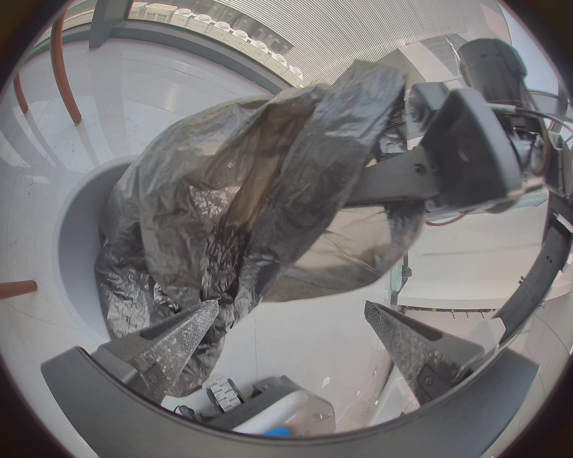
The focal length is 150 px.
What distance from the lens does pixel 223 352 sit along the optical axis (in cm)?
37.4
